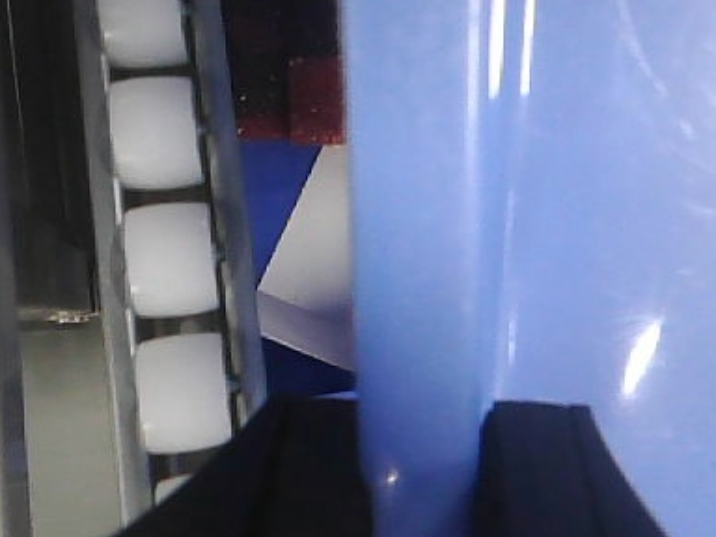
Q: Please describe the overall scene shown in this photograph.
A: The photograph is a close view of a glossy, light blue object whose edge passes between two dark gripper fingers. To the left is a metal track holding a row of white rollers. Between them, dark blue, white and dark red surfaces can be seen.
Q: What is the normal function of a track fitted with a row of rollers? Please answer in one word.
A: Conveying
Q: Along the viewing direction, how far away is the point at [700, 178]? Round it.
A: 15 cm
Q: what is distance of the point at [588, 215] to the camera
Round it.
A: 15 cm
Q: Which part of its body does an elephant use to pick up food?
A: Its trunk
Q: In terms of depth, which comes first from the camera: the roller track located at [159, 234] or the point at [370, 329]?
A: The point at [370, 329]
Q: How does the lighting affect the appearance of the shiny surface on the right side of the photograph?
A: The lighting produces bright white reflections on the surface.
